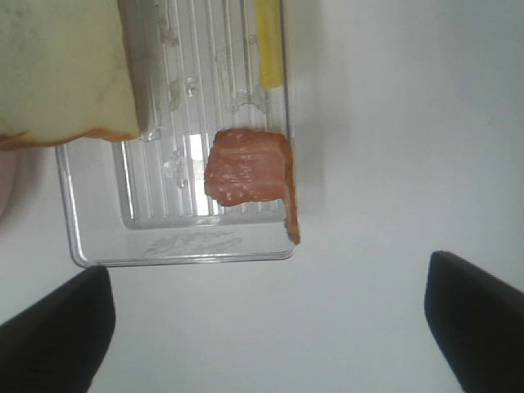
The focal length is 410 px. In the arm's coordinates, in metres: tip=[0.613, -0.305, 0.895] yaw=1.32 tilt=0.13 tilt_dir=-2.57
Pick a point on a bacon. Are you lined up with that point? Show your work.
Bacon: pixel (250, 163)
Where the gripper would land: (277, 176)
Gap right in the image ≈ -0.017 m
Gap up in the image ≈ 0.004 m
Image right, in the arm's axes = (cos(yaw), sin(yaw)) = (cos(1.32), sin(1.32)) = (0.248, 0.969)
Image up, in the arm's axes = (-sin(yaw), cos(yaw)) = (-0.969, 0.248)
Move = gap right * image right + gap up * image up = -0.017 * (0.248, 0.969) + 0.004 * (-0.969, 0.248) = (-0.008, -0.015) m
New position = tip + move = (0.613, -0.305) + (-0.008, -0.015) = (0.605, -0.320) m
Length of the move = sqrt((-0.008)^2 + (-0.015)^2) = 0.017 m
Lined up (within 0.02 m)? 0.017 < 0.02, so yes
